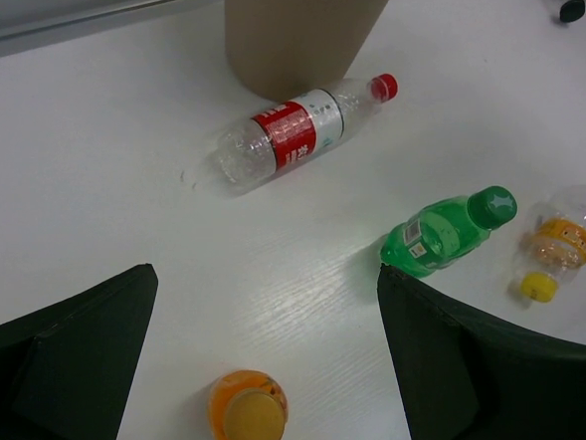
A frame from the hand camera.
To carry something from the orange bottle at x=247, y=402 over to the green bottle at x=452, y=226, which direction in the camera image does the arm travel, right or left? Right.
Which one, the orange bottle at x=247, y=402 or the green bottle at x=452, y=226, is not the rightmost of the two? The orange bottle.
